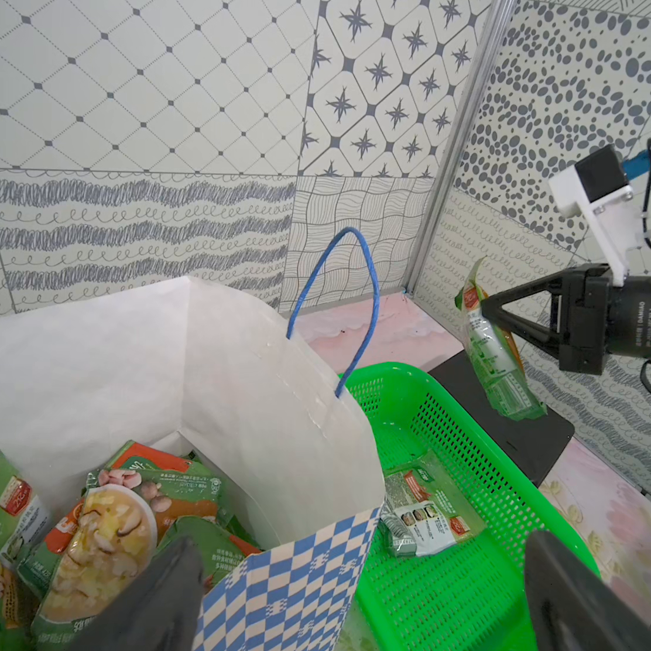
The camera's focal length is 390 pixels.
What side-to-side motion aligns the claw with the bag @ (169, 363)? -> Left by 7.6 inches.
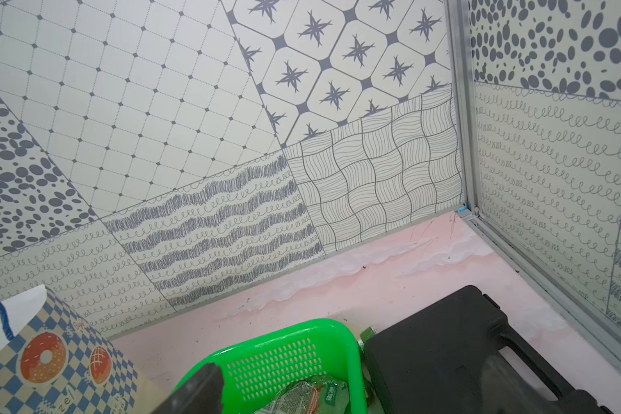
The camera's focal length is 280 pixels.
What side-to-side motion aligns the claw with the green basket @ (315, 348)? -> Left by 2.0 inches.
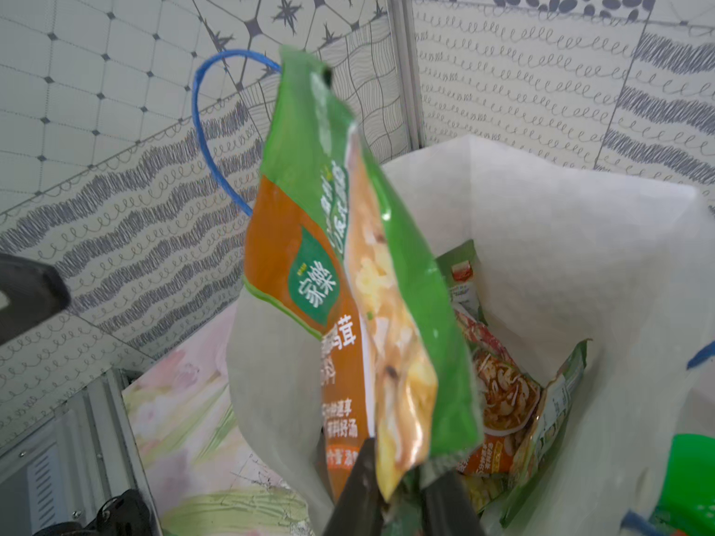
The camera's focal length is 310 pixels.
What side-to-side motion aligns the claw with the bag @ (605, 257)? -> Right by 6.5 inches.
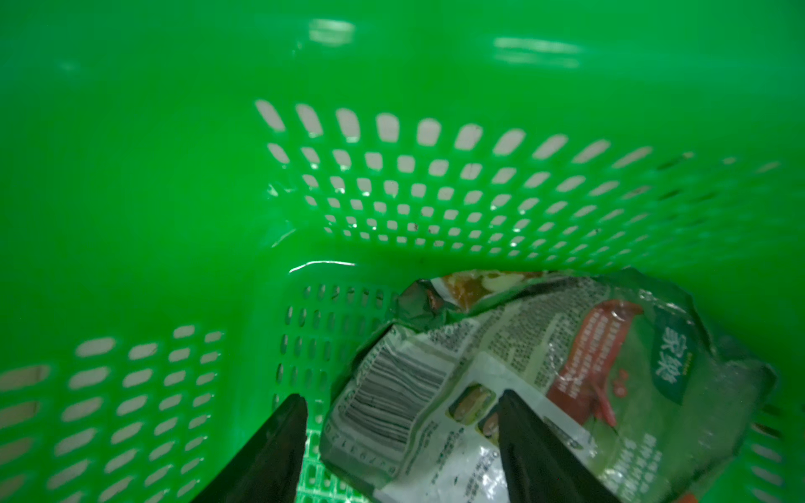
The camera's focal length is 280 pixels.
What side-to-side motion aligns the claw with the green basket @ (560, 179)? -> Right by 1.4 inches.
